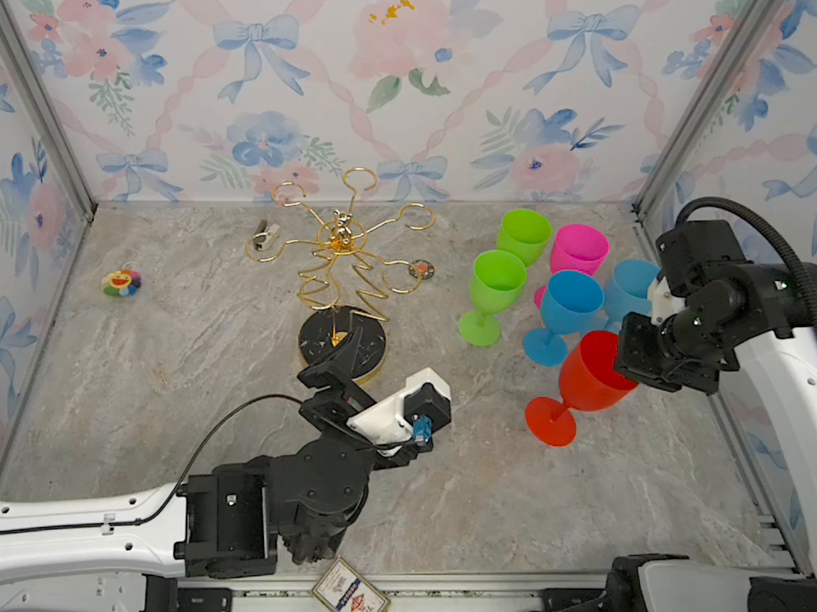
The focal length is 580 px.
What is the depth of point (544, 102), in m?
1.081
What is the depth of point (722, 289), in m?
0.484
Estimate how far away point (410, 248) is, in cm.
116.6
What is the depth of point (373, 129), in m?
1.129
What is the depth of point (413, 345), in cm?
102.1
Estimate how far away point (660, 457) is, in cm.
89.9
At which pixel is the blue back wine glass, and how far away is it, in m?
(573, 304), 0.886 m
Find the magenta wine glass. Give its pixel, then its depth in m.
(576, 246), 1.002 m
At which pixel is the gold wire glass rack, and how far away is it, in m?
(353, 292), 0.869 m
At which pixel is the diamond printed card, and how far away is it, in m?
(351, 597), 0.760 m
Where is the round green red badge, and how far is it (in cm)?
(423, 271), 112.2 cm
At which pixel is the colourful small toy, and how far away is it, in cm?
(124, 282), 108.6 cm
